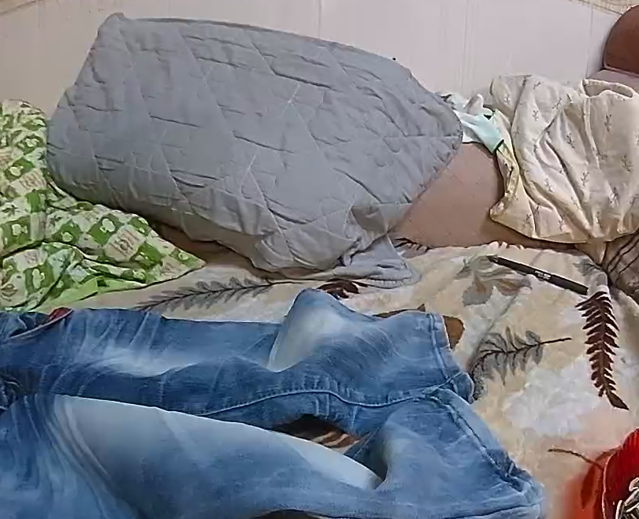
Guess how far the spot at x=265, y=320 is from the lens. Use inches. 20.7 inches
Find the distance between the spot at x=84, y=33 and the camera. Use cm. 86.8 centimeters
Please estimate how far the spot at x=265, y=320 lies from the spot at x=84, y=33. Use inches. 31.3 inches
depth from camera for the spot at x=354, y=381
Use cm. 40.7 centimeters
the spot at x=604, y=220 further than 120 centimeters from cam No
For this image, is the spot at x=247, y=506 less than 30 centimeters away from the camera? Yes
